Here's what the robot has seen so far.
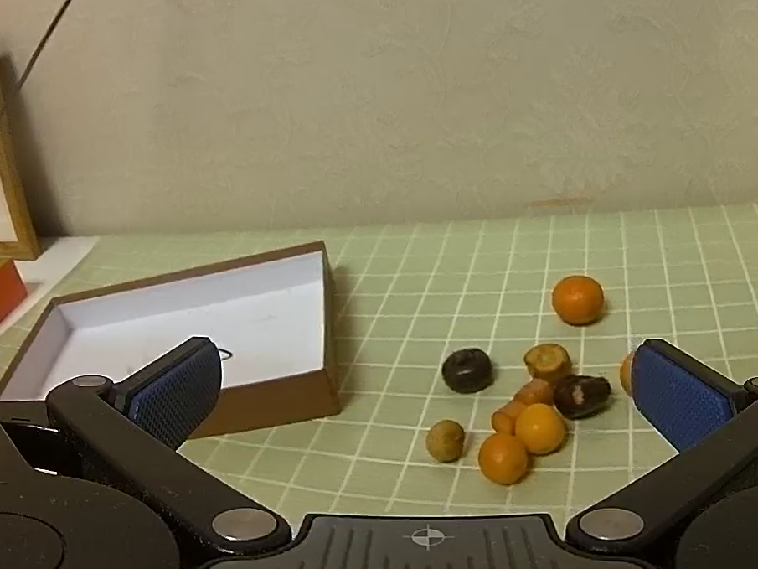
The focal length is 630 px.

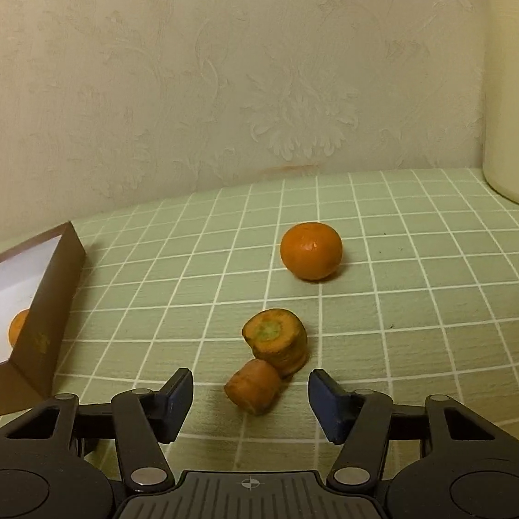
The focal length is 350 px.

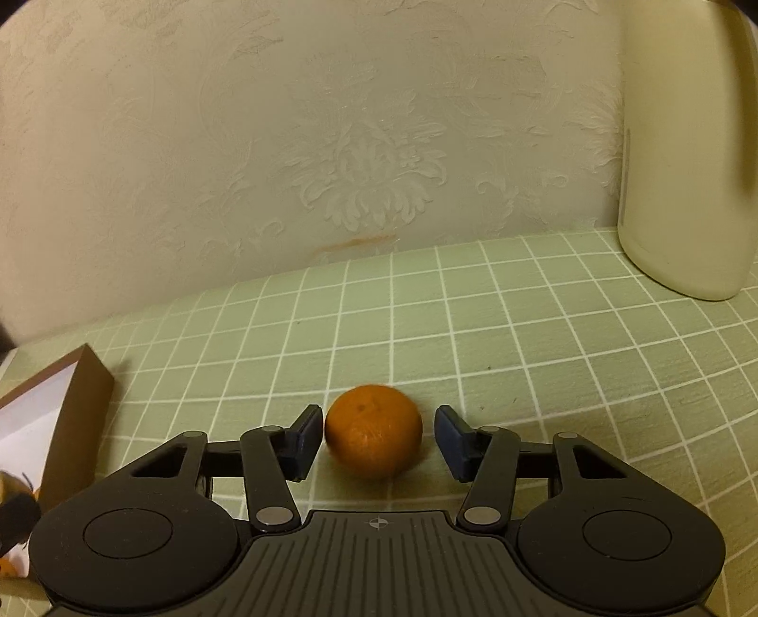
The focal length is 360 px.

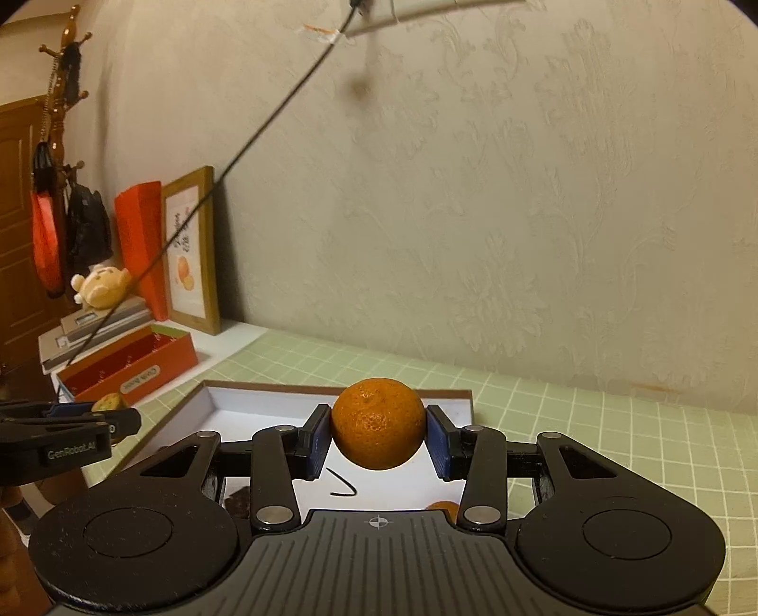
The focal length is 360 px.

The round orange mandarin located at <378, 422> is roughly 3 centimetres across.
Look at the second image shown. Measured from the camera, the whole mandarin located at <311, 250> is 22 centimetres away.
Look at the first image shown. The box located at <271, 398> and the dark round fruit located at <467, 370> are 15 centimetres apart.
